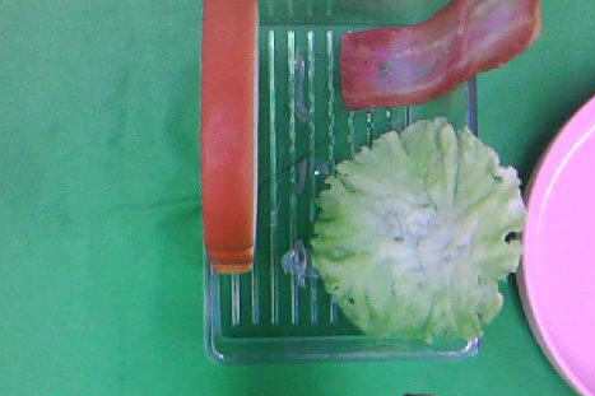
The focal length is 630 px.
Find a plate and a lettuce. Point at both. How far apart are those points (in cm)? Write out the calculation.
Plate: pixel (584, 274), depth: about 34.6 cm
Lettuce: pixel (419, 222), depth: about 33.0 cm
Difference across the image: about 9.8 cm
Depth difference = 34.6 - 33.0 = 1.6 cm
Distance = sqrt(difference across the image^2 + depth difference^2) = sqrt(9.8^2 + 1.6^2) = 9.9 cm
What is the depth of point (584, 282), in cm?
34.6
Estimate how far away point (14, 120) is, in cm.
33.7
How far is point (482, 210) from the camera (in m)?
0.298
